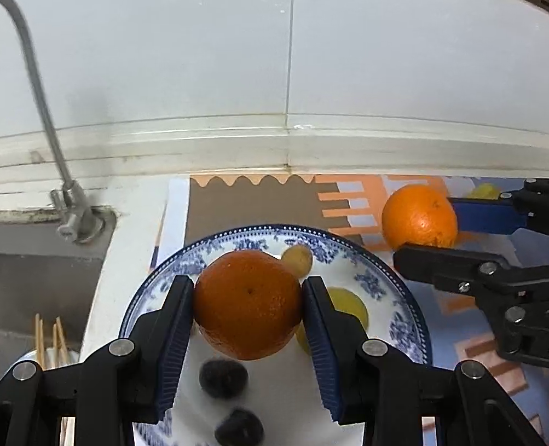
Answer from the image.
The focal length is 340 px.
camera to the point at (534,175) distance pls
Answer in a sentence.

Its depth is about 41.3 cm.

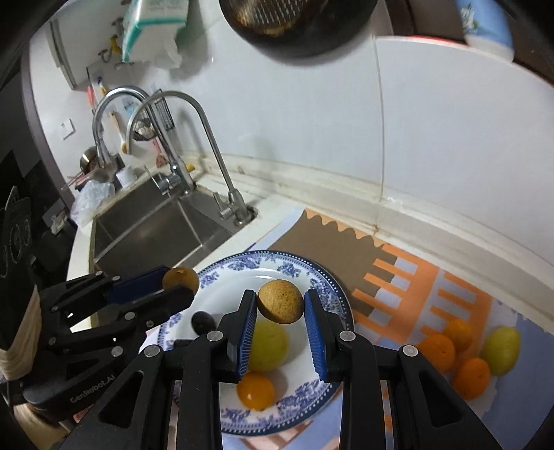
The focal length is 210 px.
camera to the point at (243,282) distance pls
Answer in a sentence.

Its depth is about 25.6 cm.

